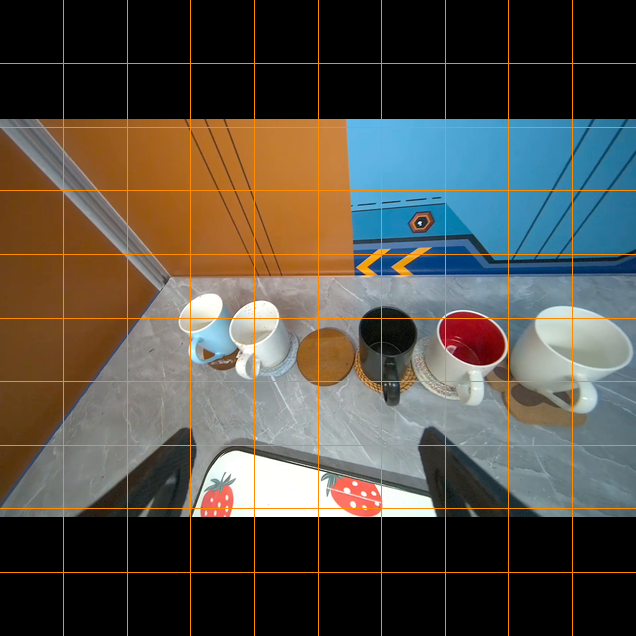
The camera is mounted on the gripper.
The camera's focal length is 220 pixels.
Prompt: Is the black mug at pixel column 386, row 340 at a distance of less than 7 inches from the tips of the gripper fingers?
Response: Nope

